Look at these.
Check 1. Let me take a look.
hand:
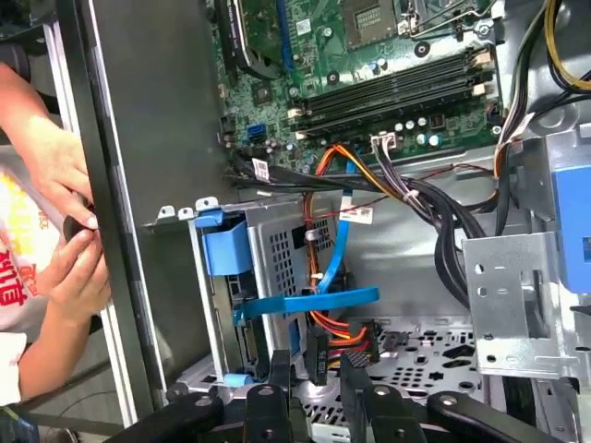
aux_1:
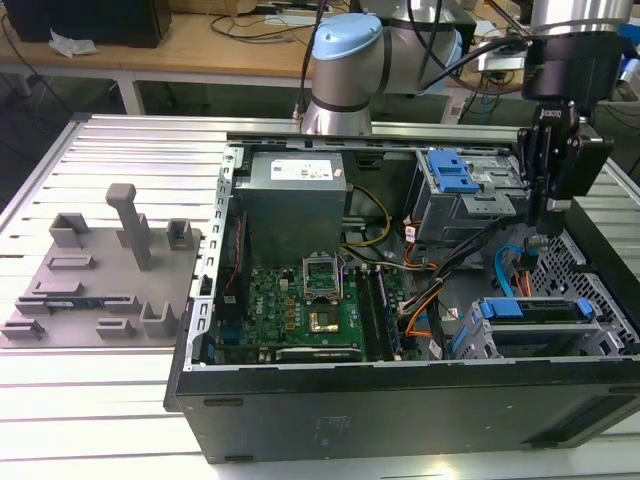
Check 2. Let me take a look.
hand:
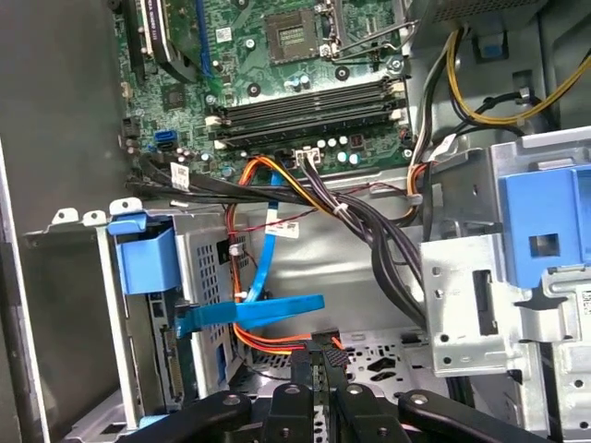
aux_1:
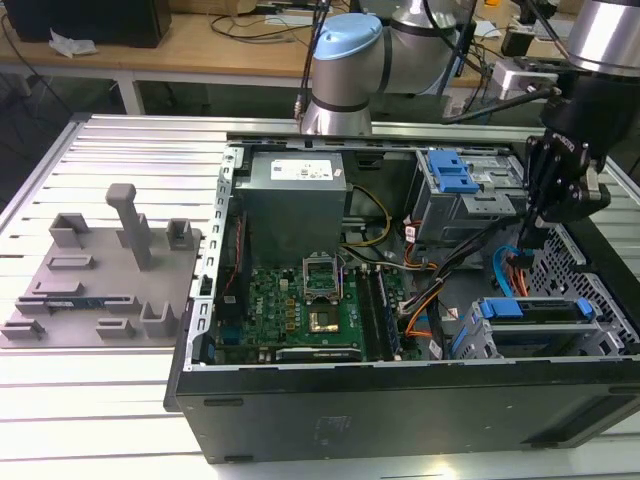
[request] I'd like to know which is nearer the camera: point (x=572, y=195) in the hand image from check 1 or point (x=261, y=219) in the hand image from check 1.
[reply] point (x=572, y=195) in the hand image from check 1
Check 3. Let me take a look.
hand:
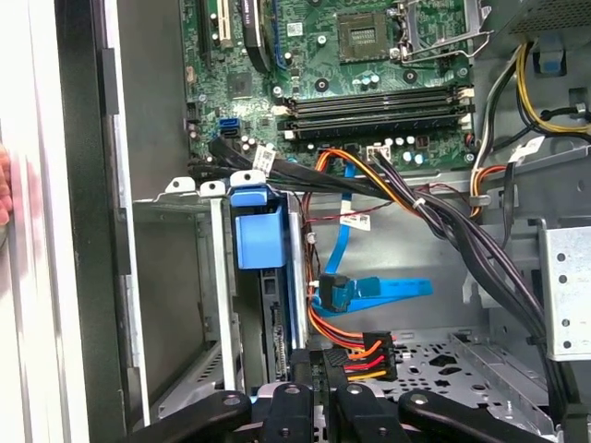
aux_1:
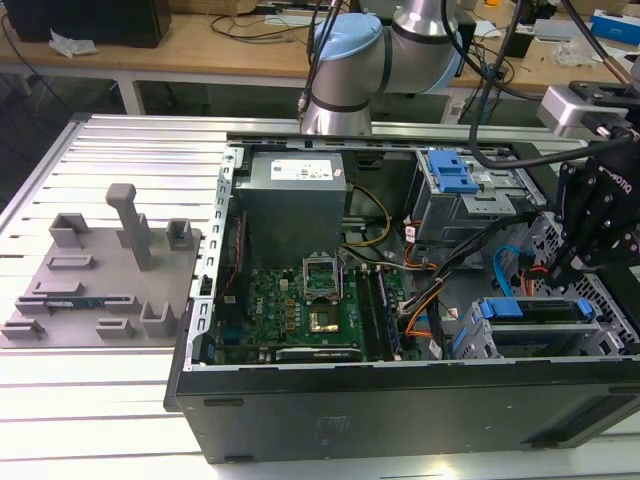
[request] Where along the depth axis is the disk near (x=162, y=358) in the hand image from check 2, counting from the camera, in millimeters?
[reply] 187
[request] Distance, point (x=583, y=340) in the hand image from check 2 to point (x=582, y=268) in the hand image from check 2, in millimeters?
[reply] 31
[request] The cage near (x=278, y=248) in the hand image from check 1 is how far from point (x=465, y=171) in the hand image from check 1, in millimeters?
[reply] 161
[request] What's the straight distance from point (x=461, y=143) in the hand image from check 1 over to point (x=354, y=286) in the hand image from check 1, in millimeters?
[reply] 152
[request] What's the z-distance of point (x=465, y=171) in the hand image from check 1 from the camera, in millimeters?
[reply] 286
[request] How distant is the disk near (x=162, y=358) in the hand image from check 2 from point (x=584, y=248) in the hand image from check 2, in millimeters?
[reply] 194
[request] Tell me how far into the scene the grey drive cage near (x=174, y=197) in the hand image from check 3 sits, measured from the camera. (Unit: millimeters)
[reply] 194
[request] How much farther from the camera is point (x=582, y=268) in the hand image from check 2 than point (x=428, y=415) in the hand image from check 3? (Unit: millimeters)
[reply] 51
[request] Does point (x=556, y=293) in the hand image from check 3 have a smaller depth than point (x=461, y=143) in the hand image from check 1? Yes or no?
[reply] yes
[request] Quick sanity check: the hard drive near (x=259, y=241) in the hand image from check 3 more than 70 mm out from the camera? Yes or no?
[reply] yes
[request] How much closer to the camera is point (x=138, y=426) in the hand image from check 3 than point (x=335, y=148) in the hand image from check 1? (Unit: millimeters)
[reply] 117
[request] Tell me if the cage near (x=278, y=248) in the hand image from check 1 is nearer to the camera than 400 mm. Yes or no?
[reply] yes
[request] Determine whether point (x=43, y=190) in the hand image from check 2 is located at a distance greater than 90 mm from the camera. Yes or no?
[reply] yes
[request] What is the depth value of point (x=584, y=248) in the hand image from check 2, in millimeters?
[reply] 140
